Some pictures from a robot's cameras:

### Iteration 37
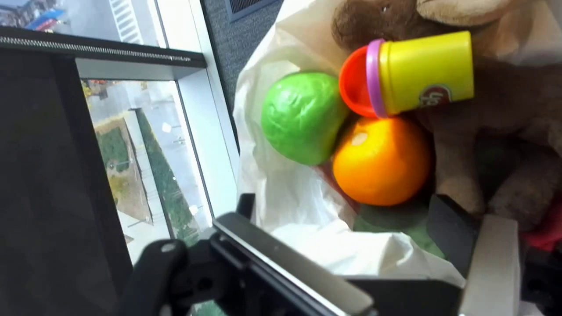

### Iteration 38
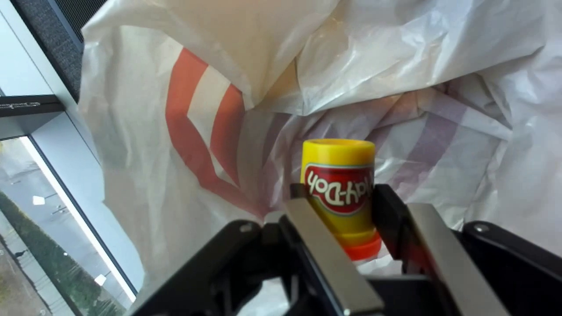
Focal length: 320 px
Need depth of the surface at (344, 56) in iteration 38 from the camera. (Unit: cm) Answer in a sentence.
The camera sees the surface at (344, 56) in iteration 38 at a depth of 21.1cm.
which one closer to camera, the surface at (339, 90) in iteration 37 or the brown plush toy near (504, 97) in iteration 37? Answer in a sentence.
Looking at the surface at (339, 90) in iteration 37 and the brown plush toy near (504, 97) in iteration 37, what sits nearer the lens is the brown plush toy near (504, 97) in iteration 37.
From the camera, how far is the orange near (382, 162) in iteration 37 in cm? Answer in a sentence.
Seen from the camera, the orange near (382, 162) in iteration 37 lies at a depth of 23.4cm.
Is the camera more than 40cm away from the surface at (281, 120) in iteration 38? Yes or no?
No.
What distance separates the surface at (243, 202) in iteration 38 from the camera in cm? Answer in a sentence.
Seen from the camera, the surface at (243, 202) in iteration 38 lies at a depth of 23.5cm.
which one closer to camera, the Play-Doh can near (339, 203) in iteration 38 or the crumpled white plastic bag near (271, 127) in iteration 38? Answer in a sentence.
Of the Play-Doh can near (339, 203) in iteration 38 and the crumpled white plastic bag near (271, 127) in iteration 38, the camera is closer to the Play-Doh can.
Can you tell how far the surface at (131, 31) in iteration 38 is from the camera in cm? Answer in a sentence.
Along the camera's viewing axis, the surface at (131, 31) in iteration 38 is 19.4cm out.
